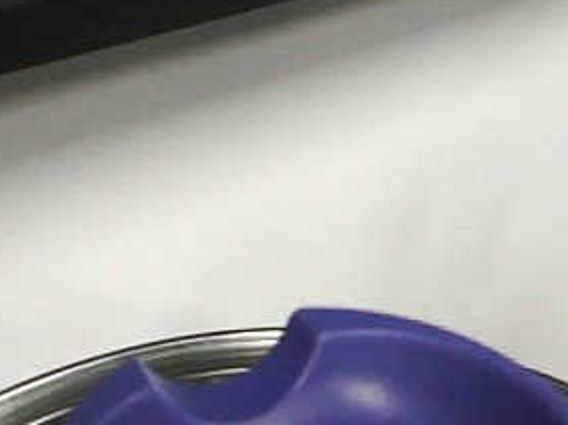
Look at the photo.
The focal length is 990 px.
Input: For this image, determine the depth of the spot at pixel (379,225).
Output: It's about 43.5 centimeters away.
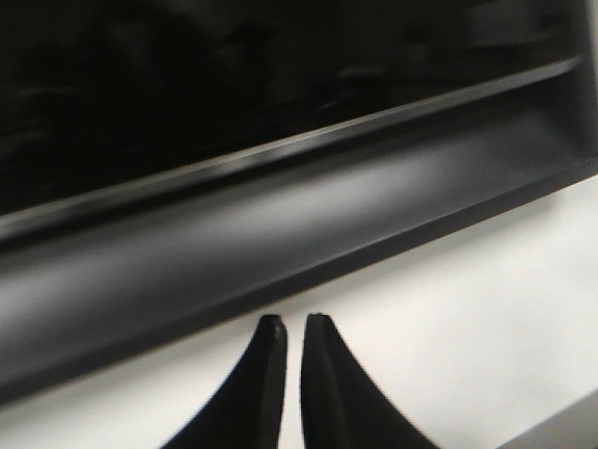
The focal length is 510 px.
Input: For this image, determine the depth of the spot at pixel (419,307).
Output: It's about 55.5 centimeters away.
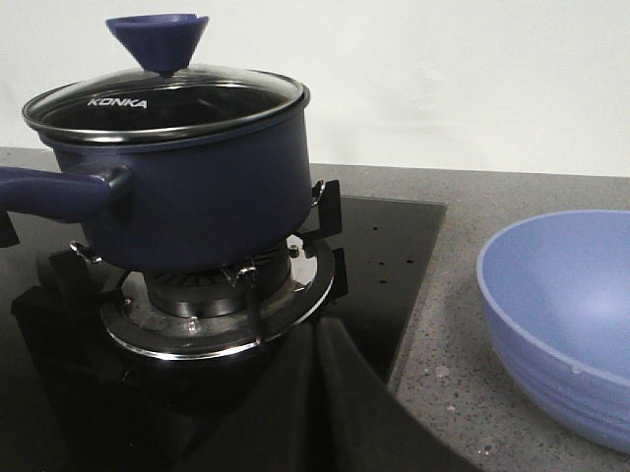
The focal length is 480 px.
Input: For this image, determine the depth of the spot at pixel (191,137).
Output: It's about 24.8 centimeters away.
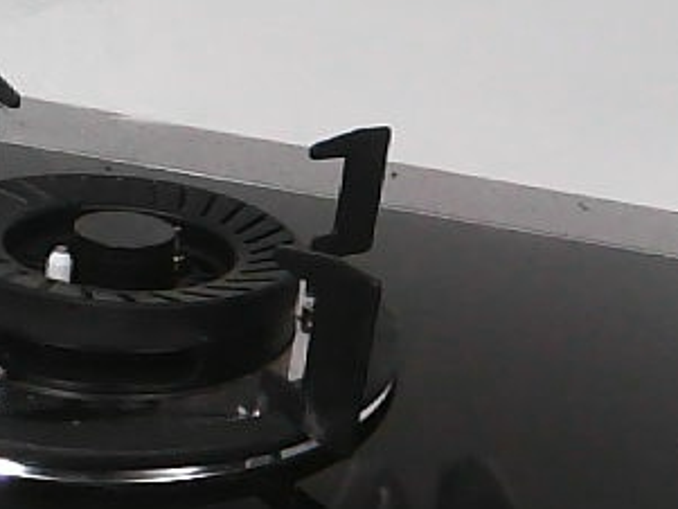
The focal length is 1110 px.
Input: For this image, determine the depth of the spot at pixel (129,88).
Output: It's about 58.7 centimeters away.
